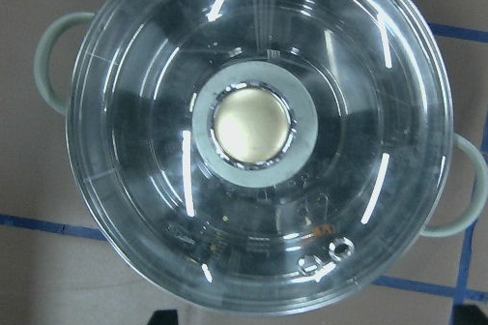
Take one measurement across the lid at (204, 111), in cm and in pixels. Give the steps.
True size: about 24.0 cm
Edge pixels: (72, 92), (451, 148)
Size in the image = sqrt((451 - 72)^2 + (148 - 92)^2) = 383 px
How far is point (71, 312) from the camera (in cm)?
43.2
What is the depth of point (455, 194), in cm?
42.0
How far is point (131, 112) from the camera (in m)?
0.31
